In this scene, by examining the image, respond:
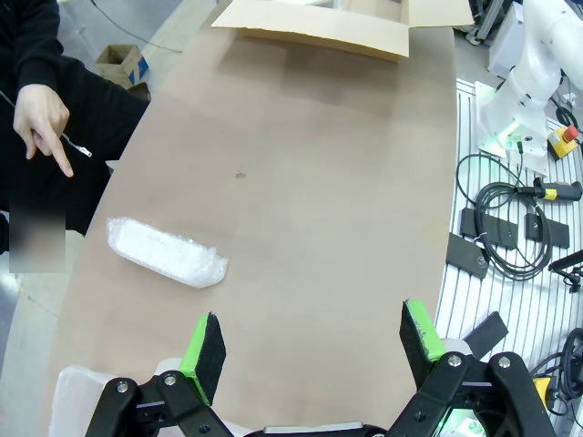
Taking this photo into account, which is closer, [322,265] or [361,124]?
[322,265]

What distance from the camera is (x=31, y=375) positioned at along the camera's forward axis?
3.812ft

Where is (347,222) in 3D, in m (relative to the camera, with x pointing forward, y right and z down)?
(0.510, 0.088, 0.000)

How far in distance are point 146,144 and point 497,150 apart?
0.801 metres

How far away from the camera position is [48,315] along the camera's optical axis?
4.137 ft

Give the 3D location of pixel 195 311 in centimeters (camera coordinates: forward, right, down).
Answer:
(47.0, -14.4, 13.4)

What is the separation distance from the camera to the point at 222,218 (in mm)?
516

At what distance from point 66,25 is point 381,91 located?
1767 mm

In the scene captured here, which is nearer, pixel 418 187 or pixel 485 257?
pixel 418 187

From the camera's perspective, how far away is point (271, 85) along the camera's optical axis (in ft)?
1.963

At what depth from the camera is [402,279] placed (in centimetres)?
48.0

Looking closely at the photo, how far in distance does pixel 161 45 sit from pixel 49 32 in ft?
5.726

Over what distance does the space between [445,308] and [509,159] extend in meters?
0.416

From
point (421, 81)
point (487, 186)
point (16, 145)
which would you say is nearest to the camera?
point (16, 145)

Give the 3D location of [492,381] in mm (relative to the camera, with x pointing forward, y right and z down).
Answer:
(82, 64, 50)

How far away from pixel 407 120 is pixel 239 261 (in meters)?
0.394

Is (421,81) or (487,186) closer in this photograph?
(421,81)

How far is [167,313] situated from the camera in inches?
18.46

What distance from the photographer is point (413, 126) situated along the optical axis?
1.856ft

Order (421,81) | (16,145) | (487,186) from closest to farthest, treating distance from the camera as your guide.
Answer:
1. (16,145)
2. (421,81)
3. (487,186)

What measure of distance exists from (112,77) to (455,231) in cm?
194.4

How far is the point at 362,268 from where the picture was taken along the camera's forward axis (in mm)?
487

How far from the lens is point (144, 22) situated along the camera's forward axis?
1.794 metres
